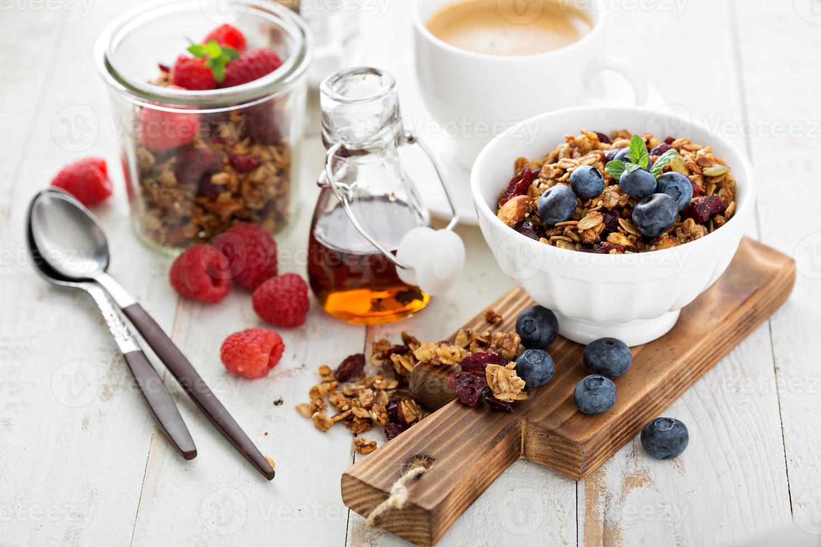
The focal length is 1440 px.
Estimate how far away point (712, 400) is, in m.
0.582
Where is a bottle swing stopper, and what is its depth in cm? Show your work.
Pixel: (419, 243)
Edges: (331, 148), (454, 282)
Apparent size = sqrt((454 - 331)**2 + (282 - 148)**2) = 182 px
Actual size ~ 7.6 cm
Distance = focal length * actual size / apparent size = 1440 * 7.6 / 182 = 60.1 cm
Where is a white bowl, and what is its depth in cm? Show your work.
Pixel: (604, 276)
Edges: (473, 171), (707, 286)
Apparent size = sqrt((707 - 473)**2 + (286 - 171)**2) = 261 px
Actual size ~ 10.1 cm
Distance = focal length * actual size / apparent size = 1440 * 10.1 / 261 = 55.7 cm
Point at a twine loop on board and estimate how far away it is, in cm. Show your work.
Pixel: (397, 492)
Edges: (368, 527), (430, 459)
Apparent size = sqrt((430 - 368)**2 + (527 - 459)**2) = 92 px
Actual size ~ 3.3 cm
Distance = focal length * actual size / apparent size = 1440 * 3.3 / 92 = 51.7 cm
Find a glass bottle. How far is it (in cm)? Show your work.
Pixel: (362, 204)
Edges: (359, 68), (364, 321)
Apparent size = sqrt((364 - 359)**2 + (321 - 68)**2) = 253 px
Actual size ~ 10.9 cm
Distance = focal length * actual size / apparent size = 1440 * 10.9 / 253 = 62.0 cm
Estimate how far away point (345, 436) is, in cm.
57.9
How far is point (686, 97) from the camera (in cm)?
75.5
